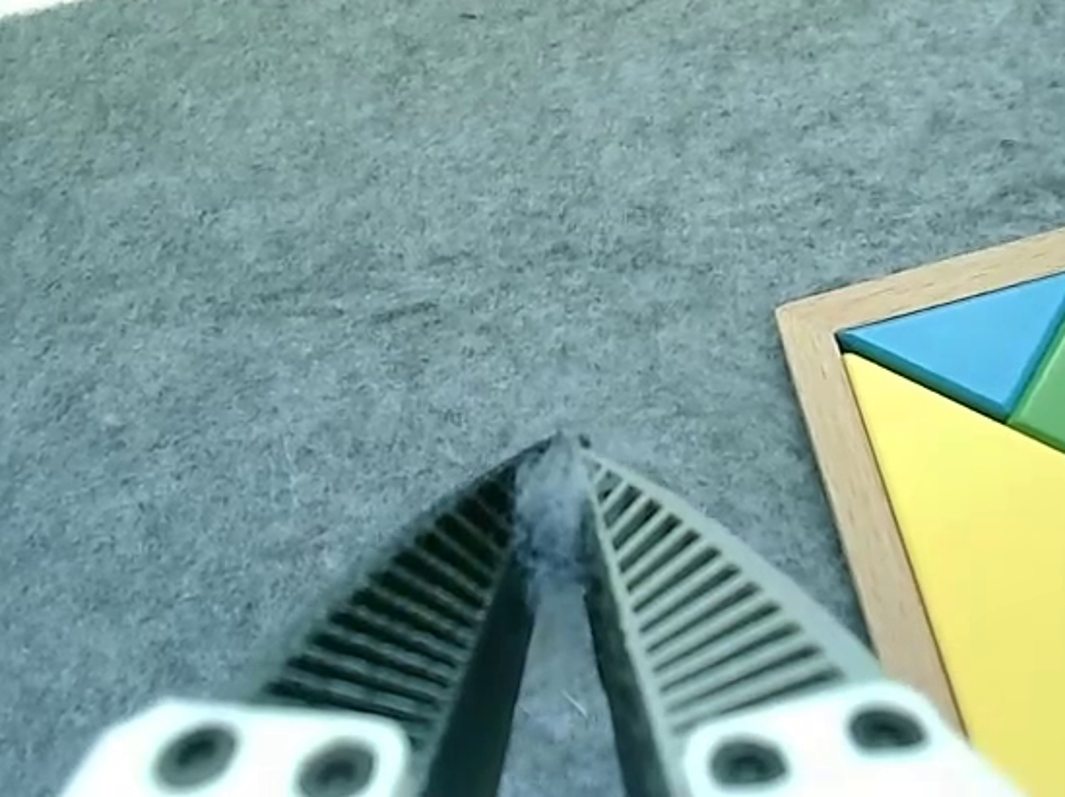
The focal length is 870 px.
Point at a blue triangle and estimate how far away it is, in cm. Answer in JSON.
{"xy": [974, 350], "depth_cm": 16.8}
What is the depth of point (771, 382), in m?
0.183
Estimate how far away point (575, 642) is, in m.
0.170
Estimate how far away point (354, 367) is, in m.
0.217
